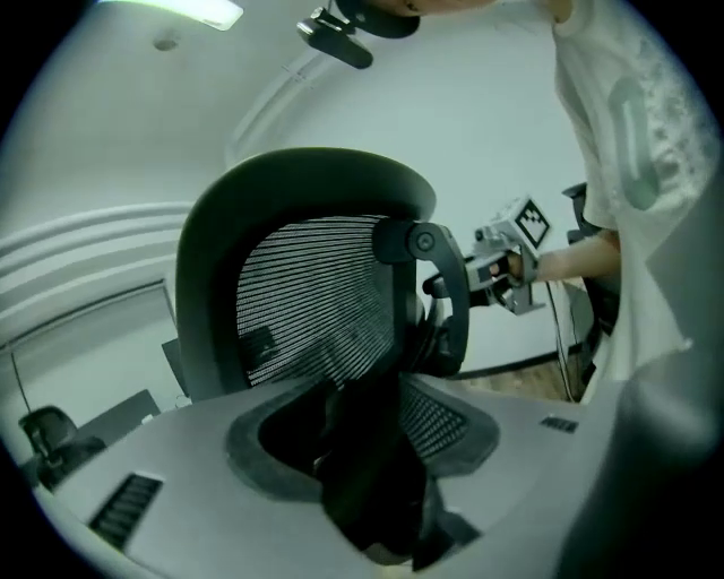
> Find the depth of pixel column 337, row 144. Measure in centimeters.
97.5 centimeters
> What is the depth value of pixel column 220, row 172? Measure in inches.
46.9 inches
